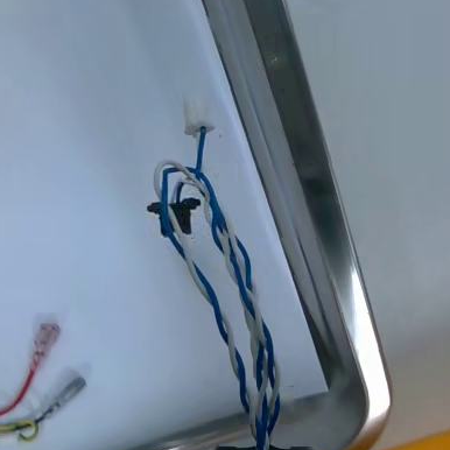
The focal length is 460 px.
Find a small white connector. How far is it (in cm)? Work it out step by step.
Pixel: (198, 114)
Endpoints: (197, 99), (200, 131)
Span in the image = √((200 − 197)² + (131 − 99)²) = 32 px
Real span ≈ 1.2 cm
Distance = focal length × real span ÷ span in the image = 460 × 1.2 ÷ 32 = 17.2 cm
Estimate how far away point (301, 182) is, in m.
0.15
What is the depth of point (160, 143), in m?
0.17
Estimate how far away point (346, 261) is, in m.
0.16
